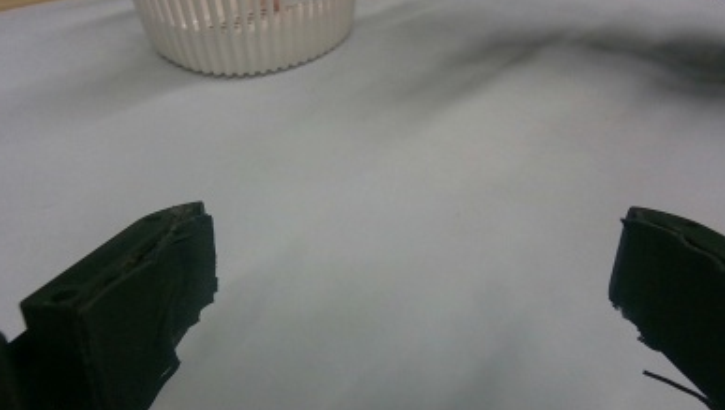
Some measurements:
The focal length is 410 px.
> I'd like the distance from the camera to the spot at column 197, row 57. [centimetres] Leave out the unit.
25.2
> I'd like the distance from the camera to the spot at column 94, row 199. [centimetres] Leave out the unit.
19.0
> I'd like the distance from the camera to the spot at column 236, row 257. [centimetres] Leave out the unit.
17.2
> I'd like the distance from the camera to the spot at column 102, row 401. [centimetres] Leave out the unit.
5.9
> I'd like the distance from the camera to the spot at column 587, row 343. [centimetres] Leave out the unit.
15.4
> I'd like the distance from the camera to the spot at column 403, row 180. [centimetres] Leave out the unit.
20.9
